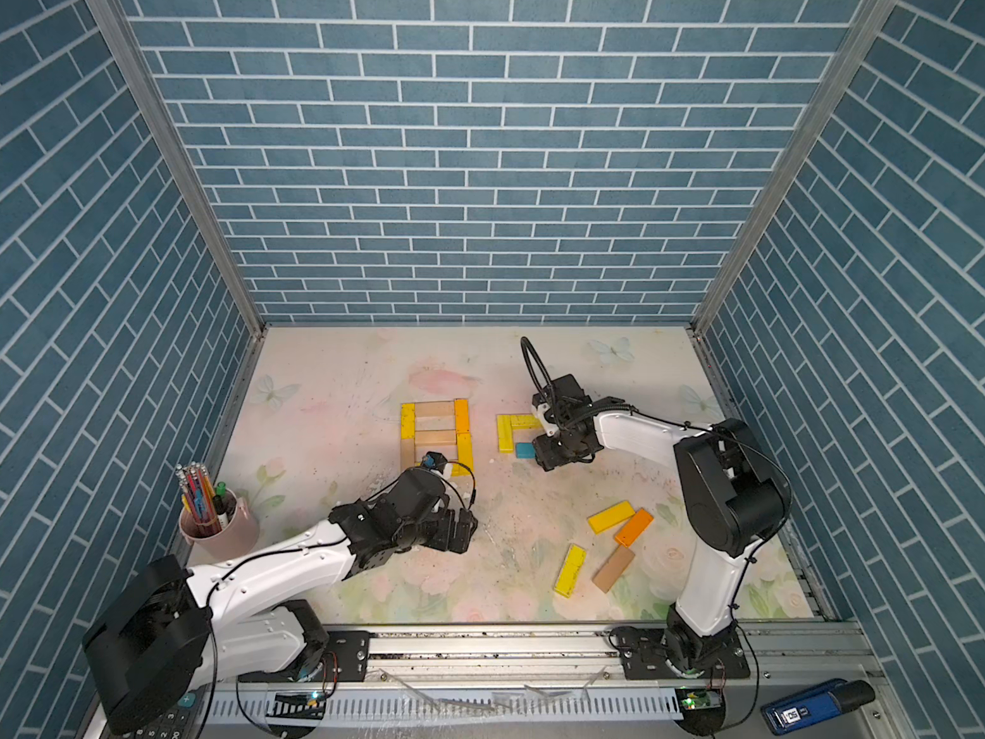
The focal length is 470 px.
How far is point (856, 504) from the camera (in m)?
0.789
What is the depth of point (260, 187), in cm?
97.1
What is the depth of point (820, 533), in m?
0.863
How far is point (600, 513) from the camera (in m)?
0.905
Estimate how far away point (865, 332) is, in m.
0.769
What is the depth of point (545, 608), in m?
0.805
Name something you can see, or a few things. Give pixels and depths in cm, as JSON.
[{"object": "yellow block", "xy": [408, 411], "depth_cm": 104.4}, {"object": "tan wooden block diagonal", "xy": [421, 436], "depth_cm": 101.1}, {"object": "tan wooden block", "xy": [423, 409], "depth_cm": 105.6}, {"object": "yellow block", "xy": [566, 577], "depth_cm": 82.7}, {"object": "yellow block", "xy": [465, 446], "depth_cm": 99.4}, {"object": "tan wooden block", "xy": [408, 449], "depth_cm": 98.9}]
